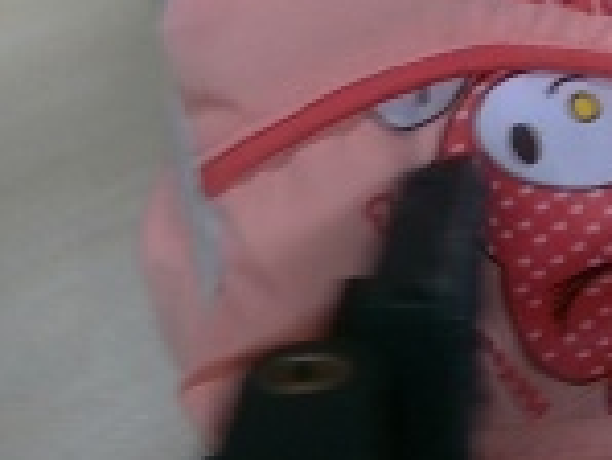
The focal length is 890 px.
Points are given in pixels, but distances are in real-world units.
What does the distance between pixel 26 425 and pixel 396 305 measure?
0.097m

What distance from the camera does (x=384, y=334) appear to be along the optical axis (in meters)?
0.074

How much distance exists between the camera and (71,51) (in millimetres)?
171

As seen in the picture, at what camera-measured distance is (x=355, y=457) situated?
0.062 meters

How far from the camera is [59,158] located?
0.165 meters

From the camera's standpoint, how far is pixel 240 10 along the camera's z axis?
0.373 feet

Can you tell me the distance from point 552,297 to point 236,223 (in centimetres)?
3.6

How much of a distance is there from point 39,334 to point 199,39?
0.214 ft

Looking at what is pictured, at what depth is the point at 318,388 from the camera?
0.070 m

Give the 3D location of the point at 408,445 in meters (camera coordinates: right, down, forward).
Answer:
(0.009, 0.018, 0.074)

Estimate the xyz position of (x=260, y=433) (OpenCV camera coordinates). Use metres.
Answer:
(-0.003, 0.014, 0.065)

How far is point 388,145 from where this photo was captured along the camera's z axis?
0.333ft

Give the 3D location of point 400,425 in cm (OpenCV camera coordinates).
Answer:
(0.8, 1.6, 7.4)

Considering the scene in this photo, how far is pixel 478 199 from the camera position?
0.300 feet

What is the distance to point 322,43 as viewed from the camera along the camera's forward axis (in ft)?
0.347
